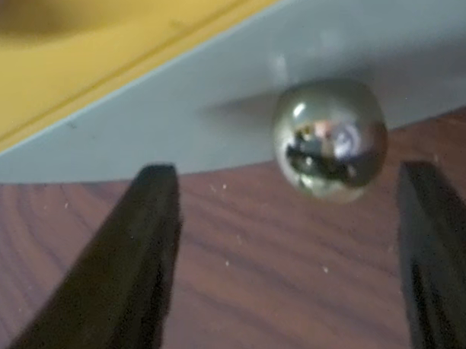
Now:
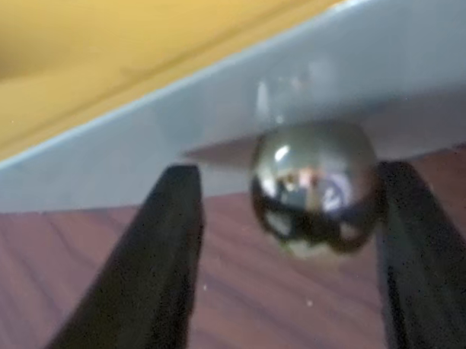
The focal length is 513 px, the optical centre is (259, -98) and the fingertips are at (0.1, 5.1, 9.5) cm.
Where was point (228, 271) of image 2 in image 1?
[249, 246]
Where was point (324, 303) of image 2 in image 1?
[339, 269]
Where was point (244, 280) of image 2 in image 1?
[263, 253]
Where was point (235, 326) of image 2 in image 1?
[258, 297]
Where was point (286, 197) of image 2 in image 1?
[304, 145]
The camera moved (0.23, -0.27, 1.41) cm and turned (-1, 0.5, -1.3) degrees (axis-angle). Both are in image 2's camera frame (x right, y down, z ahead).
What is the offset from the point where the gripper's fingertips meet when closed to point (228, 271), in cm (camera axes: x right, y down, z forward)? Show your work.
Match in image 1: (249, 246)
Lens distortion: small
Without the rotation = (249, 246) rotated by (1, -0.5, 1.3) degrees = (237, 233)
Disparity in y = 233 - 271 = -38 px
Pixels from centre = 233 - (-98) = 331 px
Depth = (focal length × move down - pixels from centre × move ahead) / disparity = (513 × (-0.27) - 331 × 1.41) / (-38) = (-138.51 - 466.71) / (-38) = -605.22 / (-38) = 15.9 cm
Right of the camera ≈ -1.0 cm
Down from the camera ≈ 10.7 cm
Offset = (right, down, depth) - fingertips = (-1.0, 10.7, 15.9) - (0.1, 5.1, 9.5) = (-1.1, 5.6, 6.4) cm
Between the fingers? no
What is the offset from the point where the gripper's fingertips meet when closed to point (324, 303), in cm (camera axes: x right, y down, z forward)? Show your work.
Match in image 1: (339, 269)
Lens distortion: small
Without the rotation = (339, 269) rotated by (1, -0.5, 1.3) degrees = (325, 257)
Disparity in y = 257 - 303 = -46 px
Pixels from centre = 257 - (-98) = 355 px
Depth = (focal length × move down - pixels from centre × move ahead) / disparity = (513 × (-0.27) - 355 × 1.41) / (-46) = (-138.51 - 500.55) / (-46) = -639.06 / (-46) = 13.9 cm
Right of the camera ≈ 1.7 cm
Down from the camera ≈ 10.2 cm
Offset = (right, down, depth) - fingertips = (1.7, 10.2, 13.9) - (0.1, 5.1, 9.5) = (1.6, 5.1, 4.4) cm
Between the fingers? no
